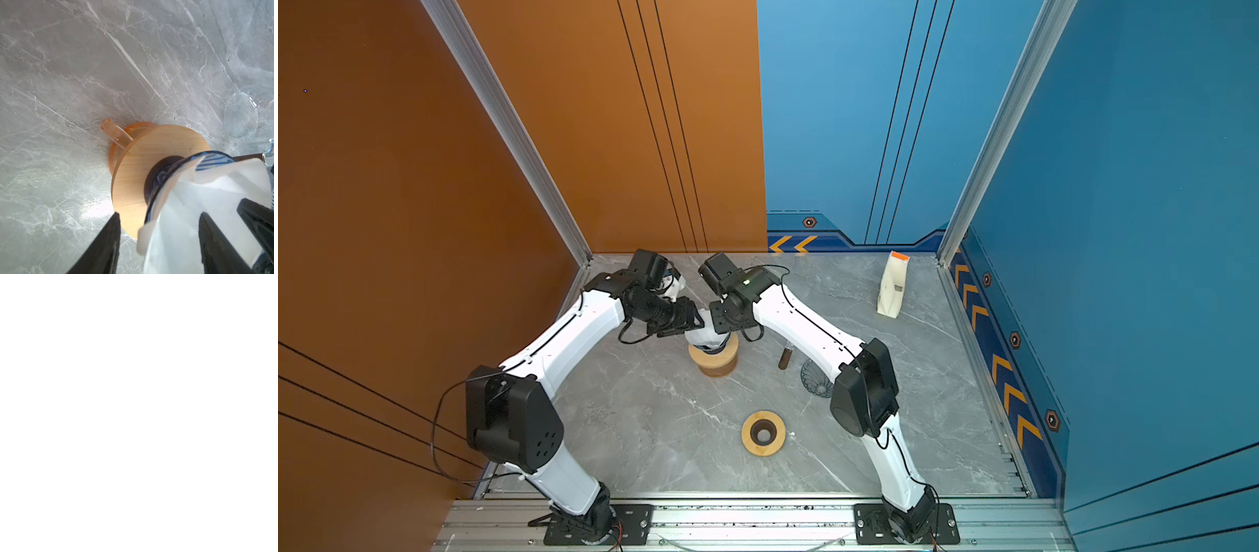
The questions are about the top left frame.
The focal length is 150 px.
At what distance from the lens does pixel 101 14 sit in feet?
0.688

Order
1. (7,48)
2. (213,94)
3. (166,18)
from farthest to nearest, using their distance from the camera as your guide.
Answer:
(213,94) > (166,18) > (7,48)

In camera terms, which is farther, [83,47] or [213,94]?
[213,94]

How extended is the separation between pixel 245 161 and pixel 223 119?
227 millimetres

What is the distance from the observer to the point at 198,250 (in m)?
0.112

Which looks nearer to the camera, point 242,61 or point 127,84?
point 127,84

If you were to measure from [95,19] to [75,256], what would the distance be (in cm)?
31.3

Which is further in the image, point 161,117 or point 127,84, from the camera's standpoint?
point 161,117

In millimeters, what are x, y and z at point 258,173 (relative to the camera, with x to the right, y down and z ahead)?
(85, 24, 95)

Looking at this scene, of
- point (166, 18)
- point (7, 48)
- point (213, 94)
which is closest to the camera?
point (7, 48)

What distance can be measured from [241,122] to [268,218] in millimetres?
281

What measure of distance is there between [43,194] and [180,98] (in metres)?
0.239

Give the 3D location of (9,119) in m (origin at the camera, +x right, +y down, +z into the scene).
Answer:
(-0.143, -0.019, 0.203)

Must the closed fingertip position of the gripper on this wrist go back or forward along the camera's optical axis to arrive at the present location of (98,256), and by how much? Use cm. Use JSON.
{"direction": "back", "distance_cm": 2.8}

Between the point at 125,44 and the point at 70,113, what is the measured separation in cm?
11.8

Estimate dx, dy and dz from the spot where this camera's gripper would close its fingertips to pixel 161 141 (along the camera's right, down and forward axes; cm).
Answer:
(1.1, -4.5, 5.4)

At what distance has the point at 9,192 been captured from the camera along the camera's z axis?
21.4 centimetres

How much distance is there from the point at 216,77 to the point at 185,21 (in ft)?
0.347

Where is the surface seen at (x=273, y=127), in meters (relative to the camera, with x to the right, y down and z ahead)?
(0.348, -0.022, 0.340)

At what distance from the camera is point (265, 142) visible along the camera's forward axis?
13.33 inches

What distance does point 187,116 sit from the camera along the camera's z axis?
0.266 m

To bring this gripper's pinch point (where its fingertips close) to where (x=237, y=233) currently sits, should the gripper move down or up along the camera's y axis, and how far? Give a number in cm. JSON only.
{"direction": "down", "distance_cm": 2.5}

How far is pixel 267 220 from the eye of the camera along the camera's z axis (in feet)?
0.276

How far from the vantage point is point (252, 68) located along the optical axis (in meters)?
0.295

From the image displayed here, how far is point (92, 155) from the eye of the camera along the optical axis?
9.16 inches

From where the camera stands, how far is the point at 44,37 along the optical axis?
19.9 centimetres

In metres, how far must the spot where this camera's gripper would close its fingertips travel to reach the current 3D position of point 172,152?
0.072
